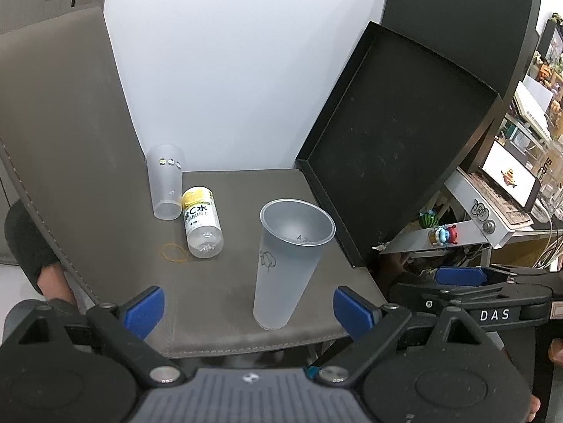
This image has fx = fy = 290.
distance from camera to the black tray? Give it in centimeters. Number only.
47.6

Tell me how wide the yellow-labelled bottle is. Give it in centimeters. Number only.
6.0

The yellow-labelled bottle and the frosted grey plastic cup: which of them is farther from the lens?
yellow-labelled bottle

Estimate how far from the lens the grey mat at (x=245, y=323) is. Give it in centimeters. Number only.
42.2

